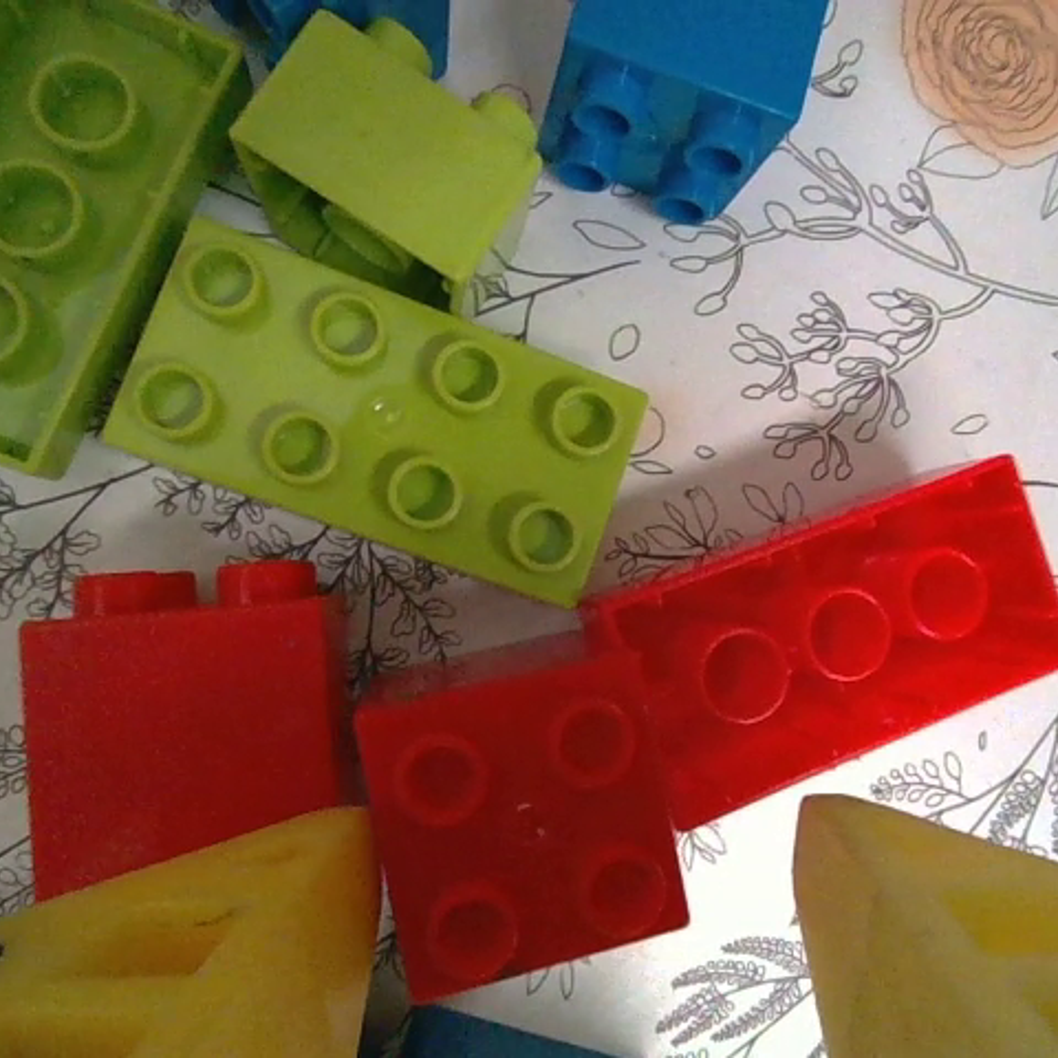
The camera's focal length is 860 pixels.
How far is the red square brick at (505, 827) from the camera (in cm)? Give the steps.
Physical size ≈ 3.0 cm
Edges: (379, 856), (667, 791)
Size in the image = √((667 − 379)² + (856 − 791)²) = 295 px
Distance from the camera = focal length × physical size / size in the image = 860 × 3.0 / 295 = 8.7 cm
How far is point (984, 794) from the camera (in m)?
0.143
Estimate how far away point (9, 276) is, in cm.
11.4
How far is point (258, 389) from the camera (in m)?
0.107
